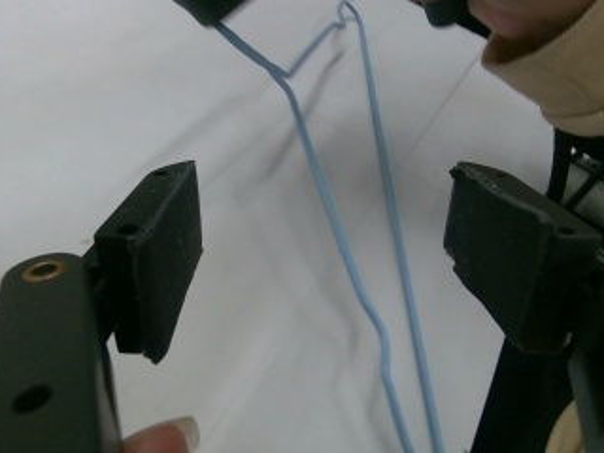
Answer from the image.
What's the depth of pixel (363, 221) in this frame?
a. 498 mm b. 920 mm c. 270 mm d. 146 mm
c
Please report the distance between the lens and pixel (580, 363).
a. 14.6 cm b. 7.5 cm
b
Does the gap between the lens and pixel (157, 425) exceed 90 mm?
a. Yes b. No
a
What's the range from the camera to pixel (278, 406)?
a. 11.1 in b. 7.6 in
b
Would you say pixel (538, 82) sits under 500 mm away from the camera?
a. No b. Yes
b
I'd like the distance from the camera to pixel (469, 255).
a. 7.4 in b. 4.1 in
b
